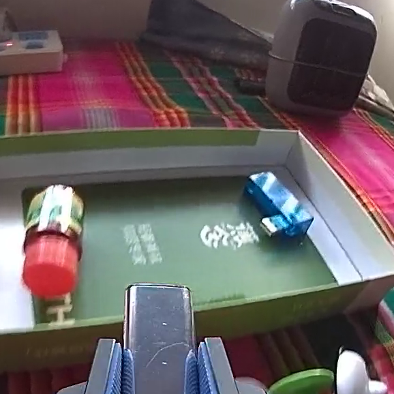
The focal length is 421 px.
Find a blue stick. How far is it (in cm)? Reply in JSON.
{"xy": [275, 205], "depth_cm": 27.3}
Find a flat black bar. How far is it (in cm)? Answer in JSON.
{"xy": [157, 360], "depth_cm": 11.7}
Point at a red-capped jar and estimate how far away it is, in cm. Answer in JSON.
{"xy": [53, 236], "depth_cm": 20.1}
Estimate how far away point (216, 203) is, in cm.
28.7
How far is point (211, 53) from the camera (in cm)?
49.7
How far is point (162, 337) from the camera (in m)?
0.12
